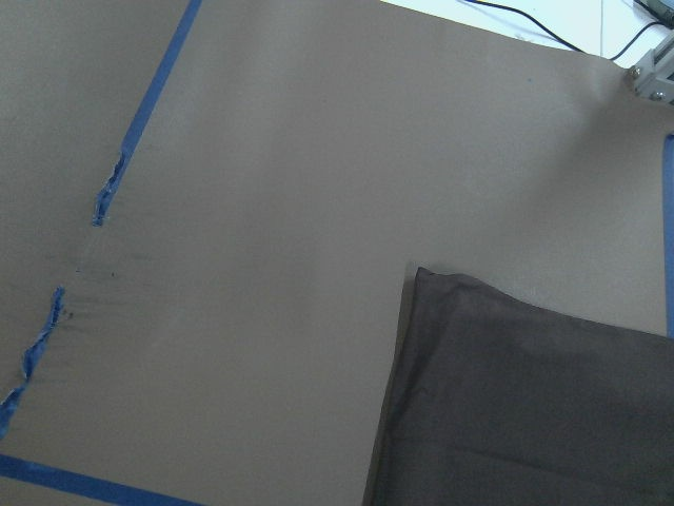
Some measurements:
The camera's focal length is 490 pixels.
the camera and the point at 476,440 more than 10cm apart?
yes
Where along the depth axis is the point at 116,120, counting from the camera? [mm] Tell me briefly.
The point at 116,120 lies at roughly 344mm from the camera.
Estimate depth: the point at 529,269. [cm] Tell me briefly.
The range from the camera to the point at 529,269 is 34.5cm.
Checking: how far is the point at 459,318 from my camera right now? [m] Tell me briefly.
The range from the camera to the point at 459,318 is 0.324m.
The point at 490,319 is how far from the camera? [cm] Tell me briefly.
Along the camera's viewing axis, the point at 490,319 is 32.7cm out.
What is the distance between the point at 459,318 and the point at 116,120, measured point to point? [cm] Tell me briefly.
Going straight from the point at 459,318 to the point at 116,120 covers 27.3cm.
